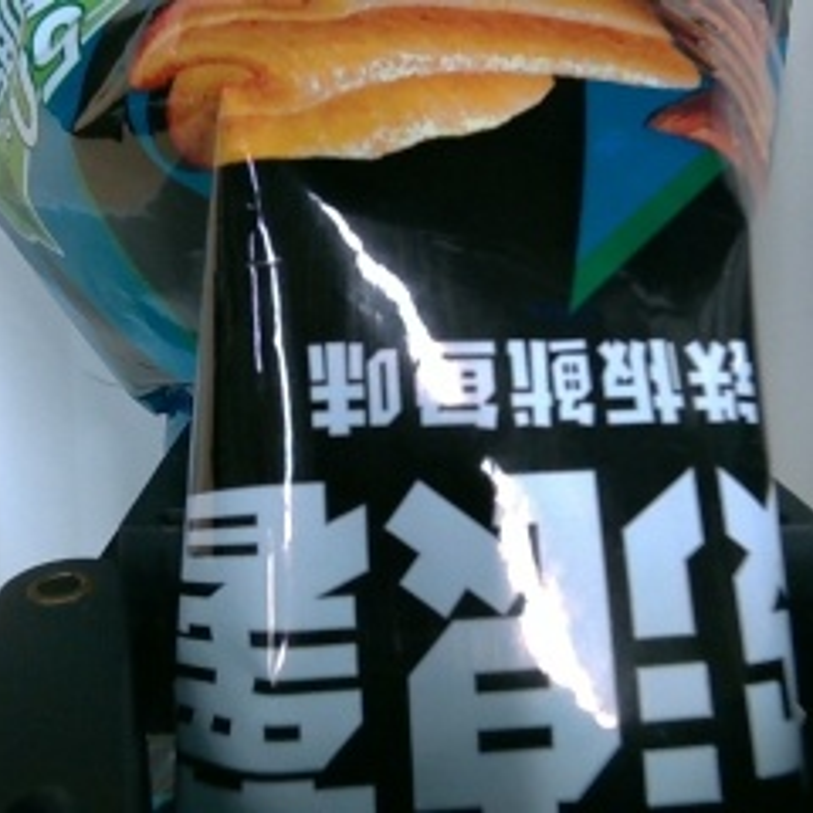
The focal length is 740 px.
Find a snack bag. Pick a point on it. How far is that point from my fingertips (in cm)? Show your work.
Where the fingertips would meet: pixel (436, 449), depth ≈ 11.2 cm
Snack bag: pixel (486, 618), depth ≈ 6.1 cm
Ahead = object depth − fingertip depth = 6.1 − 11.2 = -5.1 cm
Right of the fingertips ≈ 0.0 cm
Down from the fingertips ≈ 1.1 cm
Straight-line distance = √(ahead² + right² + down²) = √((-5.1)² + 0.0² + 1.1²) = 5.2 cm
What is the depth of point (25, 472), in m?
0.155
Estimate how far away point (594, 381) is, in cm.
6.3
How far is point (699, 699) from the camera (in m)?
0.061
